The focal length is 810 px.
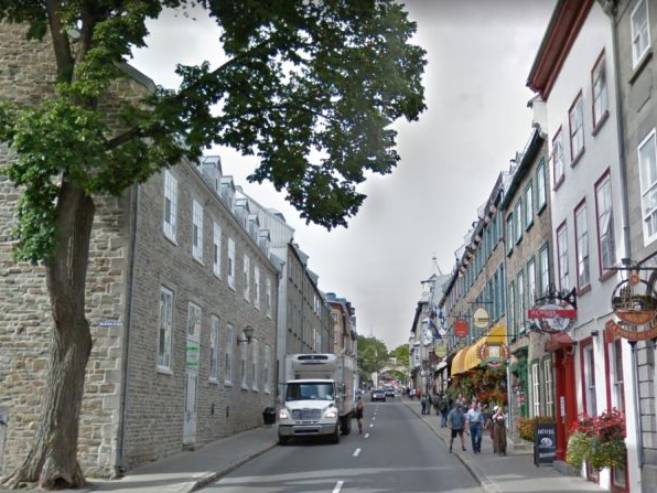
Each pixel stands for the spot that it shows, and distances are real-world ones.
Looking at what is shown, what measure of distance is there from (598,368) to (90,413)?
34.9 ft

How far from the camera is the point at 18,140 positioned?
13029 millimetres

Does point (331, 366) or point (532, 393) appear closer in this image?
point (532, 393)

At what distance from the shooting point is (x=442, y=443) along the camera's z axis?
91.5 ft

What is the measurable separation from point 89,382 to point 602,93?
1222 cm

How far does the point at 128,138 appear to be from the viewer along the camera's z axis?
49.7ft

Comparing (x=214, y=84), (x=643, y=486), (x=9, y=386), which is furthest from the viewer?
(x=9, y=386)

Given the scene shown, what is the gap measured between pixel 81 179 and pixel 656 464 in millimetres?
10274

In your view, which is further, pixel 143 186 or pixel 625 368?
pixel 143 186

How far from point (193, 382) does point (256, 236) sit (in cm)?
1238

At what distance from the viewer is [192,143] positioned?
14.5 metres

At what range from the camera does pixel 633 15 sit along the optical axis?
44.6 feet

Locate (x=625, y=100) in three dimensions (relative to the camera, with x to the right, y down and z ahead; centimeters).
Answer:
(513, -252, 1391)

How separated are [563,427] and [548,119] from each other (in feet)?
25.1

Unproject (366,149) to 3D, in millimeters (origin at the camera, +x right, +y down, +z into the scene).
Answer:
(743, -1894, 15816)

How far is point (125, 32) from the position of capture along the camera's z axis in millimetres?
14399

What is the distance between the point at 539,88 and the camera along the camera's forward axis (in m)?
20.9

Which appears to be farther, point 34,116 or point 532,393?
point 532,393

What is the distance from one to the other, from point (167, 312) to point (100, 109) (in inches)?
225

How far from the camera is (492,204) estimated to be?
30.4 m

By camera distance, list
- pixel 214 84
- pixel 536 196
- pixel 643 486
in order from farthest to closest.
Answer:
pixel 536 196 → pixel 214 84 → pixel 643 486

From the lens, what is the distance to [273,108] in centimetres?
1572

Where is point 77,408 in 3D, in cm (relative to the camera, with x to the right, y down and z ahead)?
(-470, 304, 1531)
